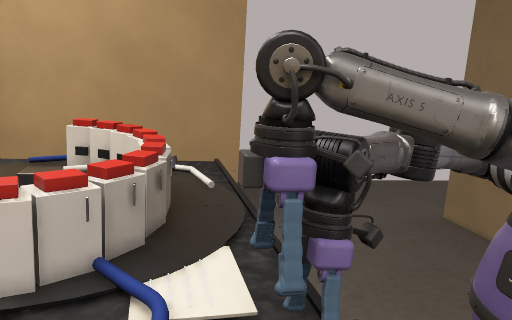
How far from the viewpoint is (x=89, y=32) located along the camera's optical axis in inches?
112.70

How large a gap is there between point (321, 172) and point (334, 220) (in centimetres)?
5.7

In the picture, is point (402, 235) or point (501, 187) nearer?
point (501, 187)

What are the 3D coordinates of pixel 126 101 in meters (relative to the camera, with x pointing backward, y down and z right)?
(-3.008, -0.423, -0.936)

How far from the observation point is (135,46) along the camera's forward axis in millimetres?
2948

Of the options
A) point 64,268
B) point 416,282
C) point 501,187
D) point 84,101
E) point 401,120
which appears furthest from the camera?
point 84,101

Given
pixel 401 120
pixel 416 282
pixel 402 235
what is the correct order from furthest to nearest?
pixel 402 235, pixel 416 282, pixel 401 120

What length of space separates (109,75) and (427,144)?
2.665 meters

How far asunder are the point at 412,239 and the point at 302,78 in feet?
10.800

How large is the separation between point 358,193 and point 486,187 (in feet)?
4.727

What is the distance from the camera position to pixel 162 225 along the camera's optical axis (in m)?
1.110

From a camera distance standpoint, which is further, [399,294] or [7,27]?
[7,27]

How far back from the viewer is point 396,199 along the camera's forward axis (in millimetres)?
4541

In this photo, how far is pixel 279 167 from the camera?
0.397 meters

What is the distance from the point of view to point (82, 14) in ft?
9.287

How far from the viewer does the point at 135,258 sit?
904mm

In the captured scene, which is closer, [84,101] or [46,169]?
[46,169]

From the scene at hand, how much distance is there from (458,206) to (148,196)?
352.1 cm

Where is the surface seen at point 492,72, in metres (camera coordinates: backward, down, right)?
(-3.445, -0.724, 1.958)

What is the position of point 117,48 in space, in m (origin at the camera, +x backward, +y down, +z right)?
(-2.924, -0.783, -0.973)

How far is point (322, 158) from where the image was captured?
0.473 m

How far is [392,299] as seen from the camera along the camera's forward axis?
94.07 inches

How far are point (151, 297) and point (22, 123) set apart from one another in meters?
2.648
